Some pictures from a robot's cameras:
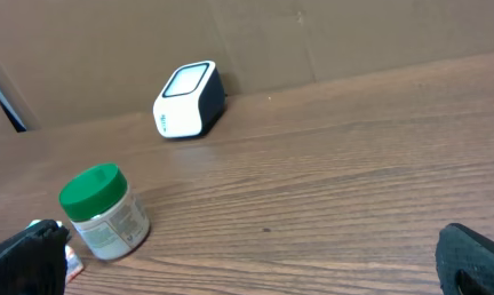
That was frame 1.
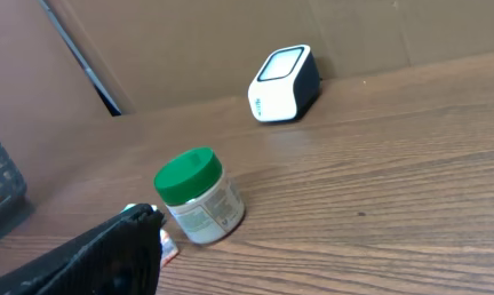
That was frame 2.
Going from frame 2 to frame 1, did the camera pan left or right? right
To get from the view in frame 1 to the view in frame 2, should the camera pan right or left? left
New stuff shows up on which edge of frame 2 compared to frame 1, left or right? left
